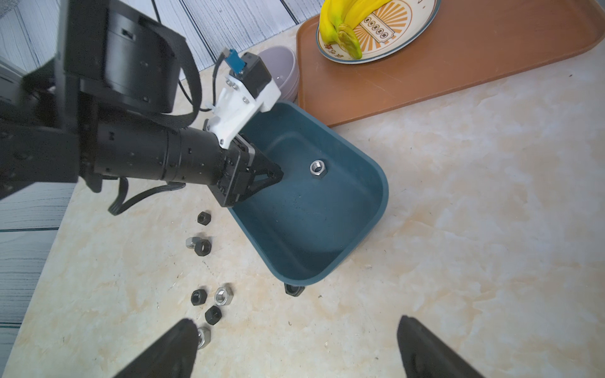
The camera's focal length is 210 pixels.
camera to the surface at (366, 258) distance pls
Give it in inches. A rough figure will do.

10

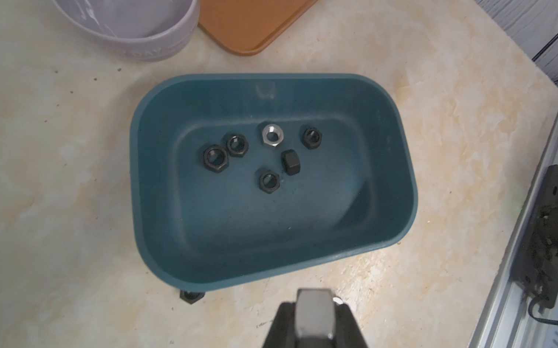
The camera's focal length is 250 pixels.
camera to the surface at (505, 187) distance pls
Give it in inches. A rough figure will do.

13

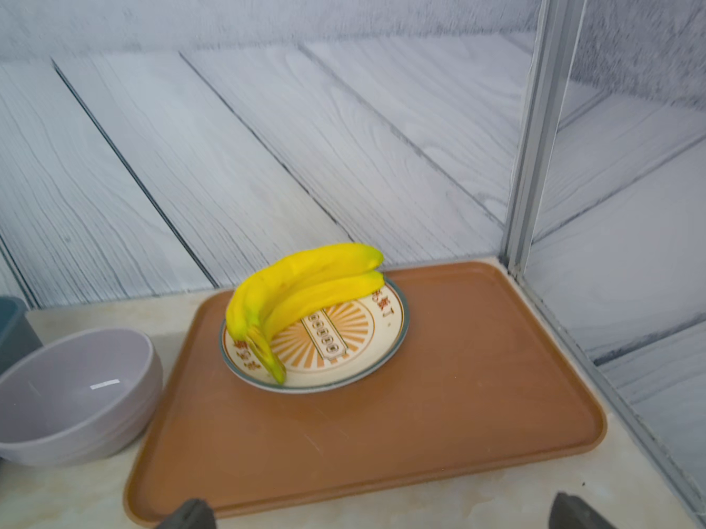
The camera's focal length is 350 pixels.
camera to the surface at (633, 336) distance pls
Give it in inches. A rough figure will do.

13

